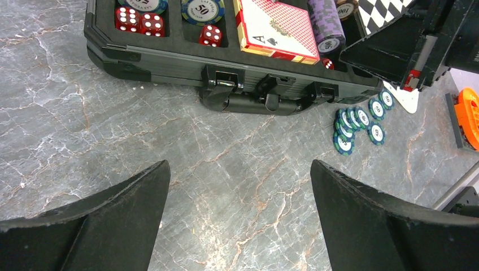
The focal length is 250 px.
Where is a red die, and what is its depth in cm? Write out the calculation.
Pixel: (210, 36)
Endpoints: (201, 33), (221, 37)
Size in the image = sqrt((221 - 201)**2 + (37 - 33)**2) = 20 px
Actual size ~ 1.9 cm
Distance from the camera = focal length * actual size / size in the image = 250 * 1.9 / 20 = 23.8 cm
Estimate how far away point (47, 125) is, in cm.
19.7
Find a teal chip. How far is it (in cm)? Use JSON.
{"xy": [343, 145], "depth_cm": 34.4}
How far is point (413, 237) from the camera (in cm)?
6.0
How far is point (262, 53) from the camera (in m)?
0.232
